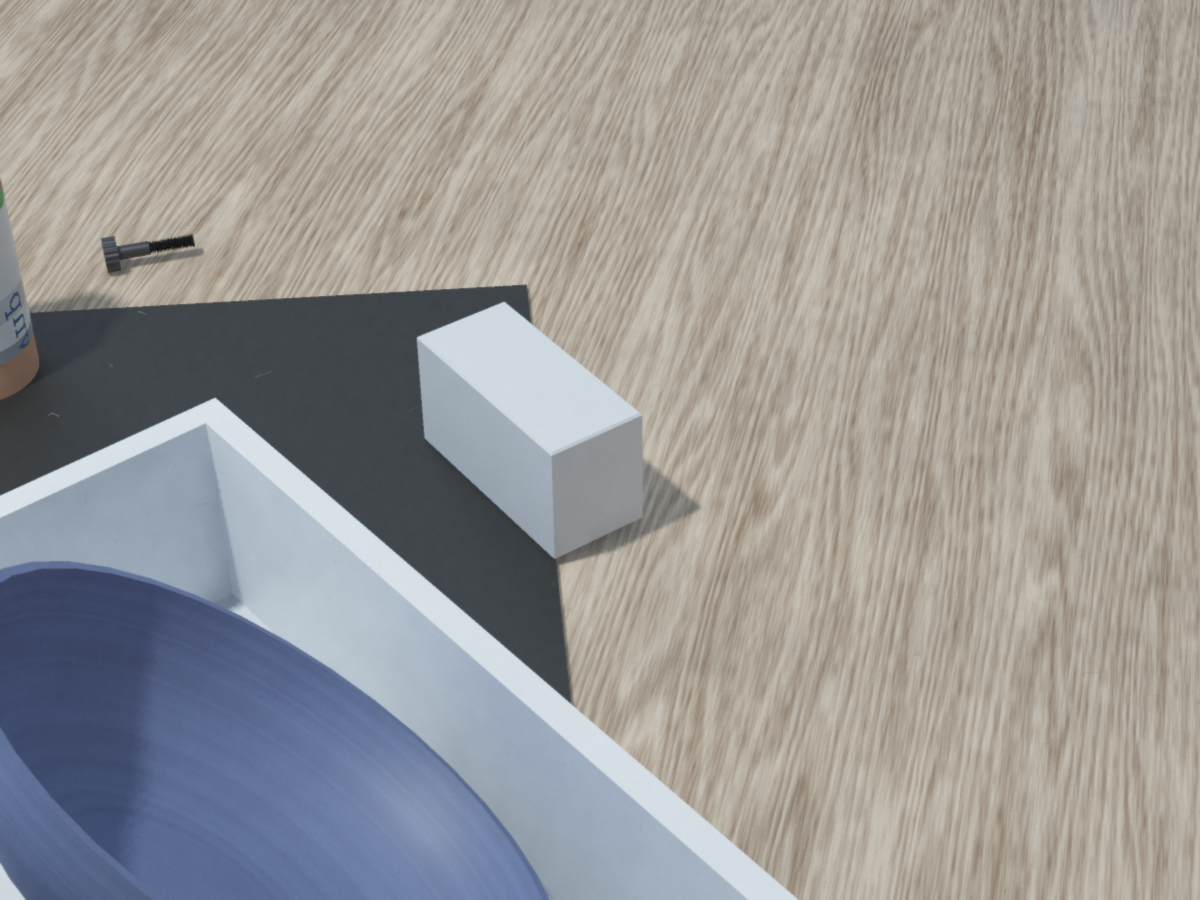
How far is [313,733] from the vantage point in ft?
2.00

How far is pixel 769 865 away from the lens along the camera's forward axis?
0.63 m

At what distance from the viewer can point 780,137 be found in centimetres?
96.5

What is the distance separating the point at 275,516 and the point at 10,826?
0.21 m

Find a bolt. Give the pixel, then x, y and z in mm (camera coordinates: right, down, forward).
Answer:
(139, 249), at (-188, -82, 882)

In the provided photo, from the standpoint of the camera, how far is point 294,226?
0.91 meters

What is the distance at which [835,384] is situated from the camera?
2.688ft

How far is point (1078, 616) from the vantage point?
0.72m

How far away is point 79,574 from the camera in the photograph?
0.57 m

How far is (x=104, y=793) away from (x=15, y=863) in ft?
0.31

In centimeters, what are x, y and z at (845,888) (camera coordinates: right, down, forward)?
(7.1, 12.7, 62.7)

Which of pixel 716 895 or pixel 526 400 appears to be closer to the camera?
pixel 716 895

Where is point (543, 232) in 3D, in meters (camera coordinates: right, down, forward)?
(-0.024, -0.091, 0.905)

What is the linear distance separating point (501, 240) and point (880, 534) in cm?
23.5

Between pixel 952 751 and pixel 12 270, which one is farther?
pixel 12 270

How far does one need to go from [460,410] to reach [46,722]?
235 mm

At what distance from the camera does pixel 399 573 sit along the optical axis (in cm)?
62.1

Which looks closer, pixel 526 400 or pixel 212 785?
pixel 212 785
